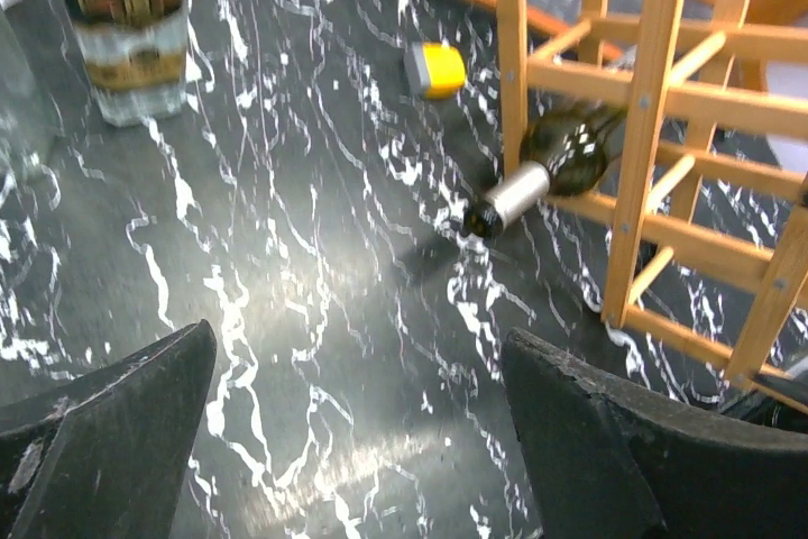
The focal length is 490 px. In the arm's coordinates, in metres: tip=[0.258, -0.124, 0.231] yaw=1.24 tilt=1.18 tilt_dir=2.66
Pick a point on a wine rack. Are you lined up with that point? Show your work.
Wine rack: at (788, 280)
Where the gripper would land if lowered straight down: (253, 377)
Error right in the picture: about 0.317 m
Error up in the picture: about 0.059 m
Picture right, in the arm's axes = (cos(yaw), sin(yaw)) = (cos(1.24), sin(1.24)) = (0.325, 0.946)
Picture up, in the arm's axes = (-sin(yaw), cos(yaw)) = (-0.946, 0.325)
Move = error right * picture right + error up * picture up = 0.317 * (0.325, 0.946) + 0.059 * (-0.946, 0.325) = (0.047, 0.319) m
Target = tip + move = (0.258, -0.124) + (0.047, 0.319) = (0.305, 0.195) m
Length of the move = sqrt(0.047^2 + 0.319^2) = 0.322 m
Lined up (within 0.02 m)? 0.322 >= 0.02, so no
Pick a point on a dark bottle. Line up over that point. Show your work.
Dark bottle: at (563, 148)
Where the gripper would land if lowered straight down: (253, 377)
Error right in the picture: about 0.207 m
Error up in the picture: about 0.168 m
Picture right, in the arm's axes = (cos(yaw), sin(yaw)) = (cos(1.24), sin(1.24)) = (0.325, 0.946)
Picture up, in the arm's axes = (-sin(yaw), cos(yaw)) = (-0.946, 0.325)
Move = error right * picture right + error up * picture up = 0.207 * (0.325, 0.946) + 0.168 * (-0.946, 0.325) = (-0.092, 0.250) m
Target = tip + move = (0.258, -0.124) + (-0.092, 0.250) = (0.166, 0.126) m
Length of the move = sqrt((-0.092)^2 + 0.250^2) = 0.266 m
Lined up before moving (within 0.02 m)? 0.266 >= 0.02, so no
